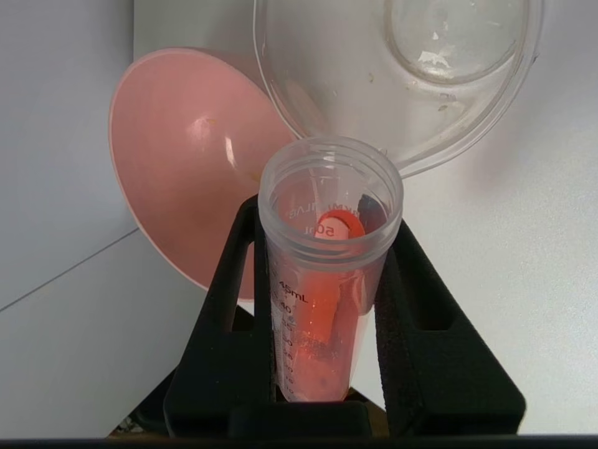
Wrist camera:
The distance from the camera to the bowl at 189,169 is 28.0 cm.
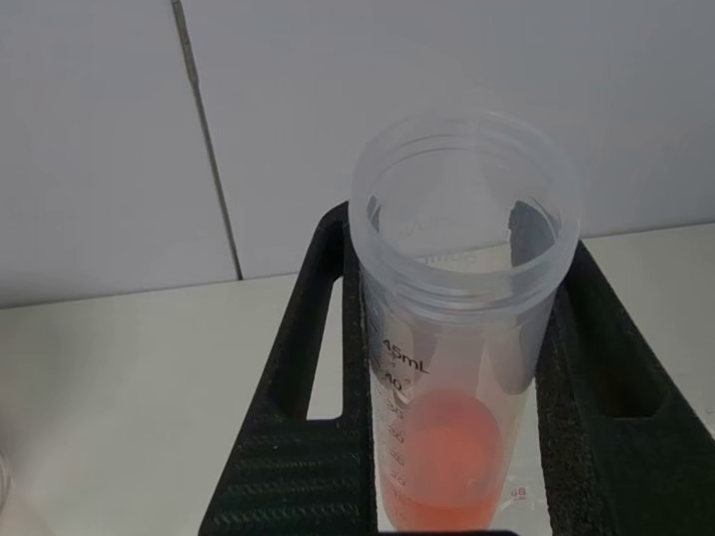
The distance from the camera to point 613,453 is 7.2 cm.
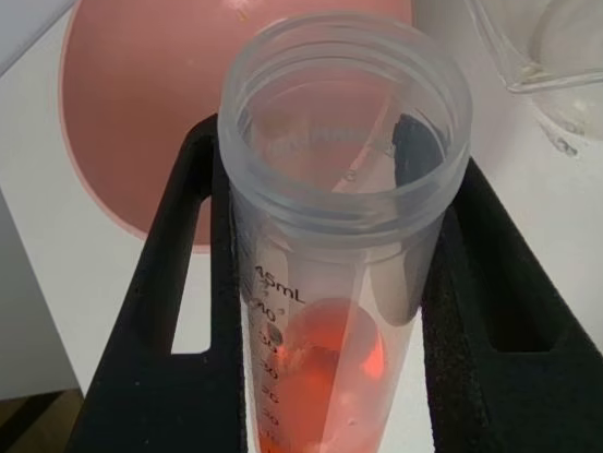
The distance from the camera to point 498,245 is 9.5 cm.
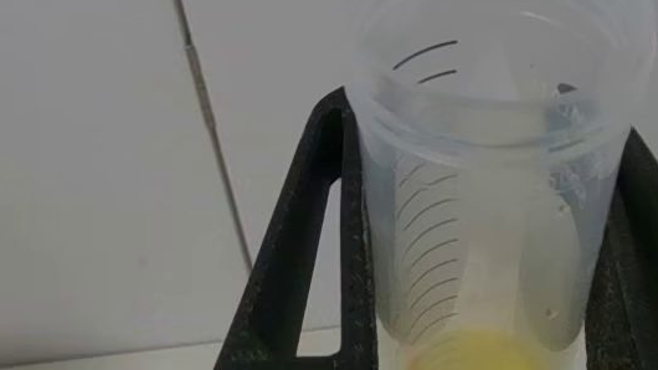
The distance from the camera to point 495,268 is 9.9 cm.
